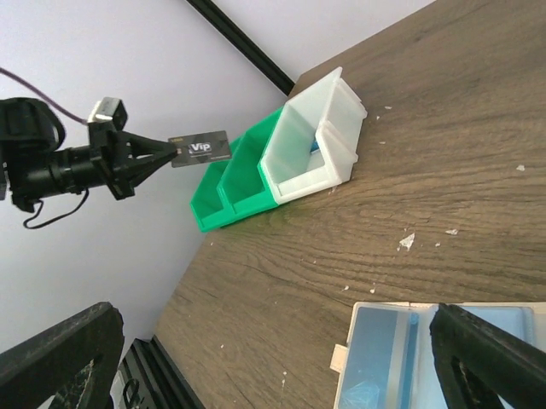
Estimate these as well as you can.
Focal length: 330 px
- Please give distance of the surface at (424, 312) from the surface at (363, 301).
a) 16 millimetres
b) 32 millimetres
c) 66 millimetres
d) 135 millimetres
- c
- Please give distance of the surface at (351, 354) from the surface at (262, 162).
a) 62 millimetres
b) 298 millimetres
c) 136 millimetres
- b
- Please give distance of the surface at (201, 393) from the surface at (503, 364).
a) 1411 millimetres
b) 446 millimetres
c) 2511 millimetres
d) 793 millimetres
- b
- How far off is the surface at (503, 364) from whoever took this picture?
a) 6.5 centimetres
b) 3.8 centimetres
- a
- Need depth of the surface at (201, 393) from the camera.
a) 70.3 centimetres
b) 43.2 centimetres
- b
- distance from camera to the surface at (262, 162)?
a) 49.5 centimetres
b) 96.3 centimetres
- a
